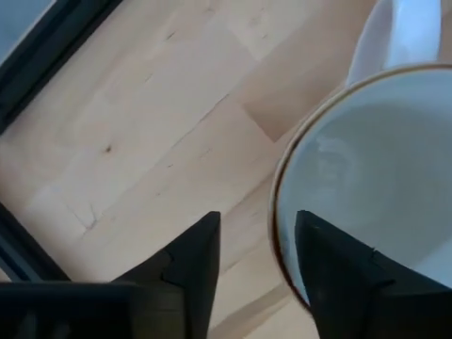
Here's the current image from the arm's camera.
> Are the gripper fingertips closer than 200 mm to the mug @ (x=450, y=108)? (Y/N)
Y
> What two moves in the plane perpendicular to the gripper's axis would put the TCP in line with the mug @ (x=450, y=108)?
right 65 mm, up 41 mm
